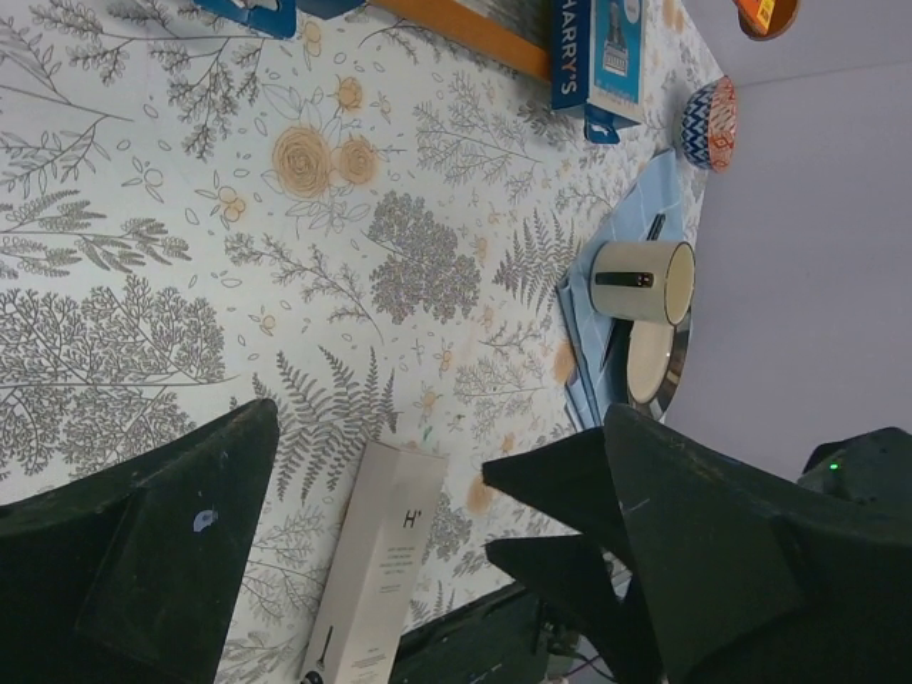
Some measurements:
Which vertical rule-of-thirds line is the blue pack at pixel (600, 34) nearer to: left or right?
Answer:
right
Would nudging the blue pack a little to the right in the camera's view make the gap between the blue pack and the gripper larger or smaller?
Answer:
larger
